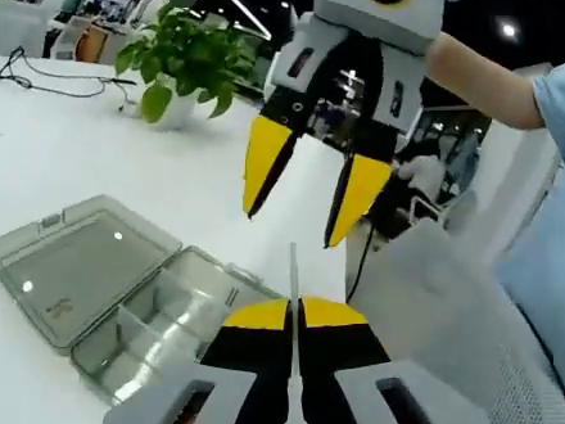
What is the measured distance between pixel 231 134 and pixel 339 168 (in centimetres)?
57.6

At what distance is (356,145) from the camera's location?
0.13 meters

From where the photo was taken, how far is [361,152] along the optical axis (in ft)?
0.41

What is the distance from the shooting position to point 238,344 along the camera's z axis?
76 mm

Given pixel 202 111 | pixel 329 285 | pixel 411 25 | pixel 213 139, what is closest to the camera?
pixel 411 25

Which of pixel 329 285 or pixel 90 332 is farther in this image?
pixel 329 285

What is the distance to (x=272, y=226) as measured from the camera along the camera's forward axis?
17.95 inches

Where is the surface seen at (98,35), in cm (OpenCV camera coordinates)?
(-262.6, -232.0, 249.7)

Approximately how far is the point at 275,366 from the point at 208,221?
32.7cm

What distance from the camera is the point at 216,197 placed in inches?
17.74

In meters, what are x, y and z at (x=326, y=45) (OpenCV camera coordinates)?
(0.026, -0.097, 0.136)

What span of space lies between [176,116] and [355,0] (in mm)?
582

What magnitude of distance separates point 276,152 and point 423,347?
266 mm

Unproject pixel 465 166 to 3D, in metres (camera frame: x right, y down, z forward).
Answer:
(1.899, -0.420, 2.322)

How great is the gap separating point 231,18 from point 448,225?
4962mm

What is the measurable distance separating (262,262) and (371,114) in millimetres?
264

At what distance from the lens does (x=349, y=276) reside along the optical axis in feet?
1.41

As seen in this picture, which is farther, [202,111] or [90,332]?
[202,111]

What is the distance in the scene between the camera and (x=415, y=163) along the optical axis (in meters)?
2.47

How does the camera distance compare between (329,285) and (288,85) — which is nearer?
(288,85)

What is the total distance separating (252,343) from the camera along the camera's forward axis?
0.255 ft

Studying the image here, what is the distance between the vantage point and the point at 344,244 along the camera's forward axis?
52.4 centimetres

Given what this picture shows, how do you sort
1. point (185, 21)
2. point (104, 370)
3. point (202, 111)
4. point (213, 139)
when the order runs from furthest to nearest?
point (202, 111)
point (213, 139)
point (185, 21)
point (104, 370)
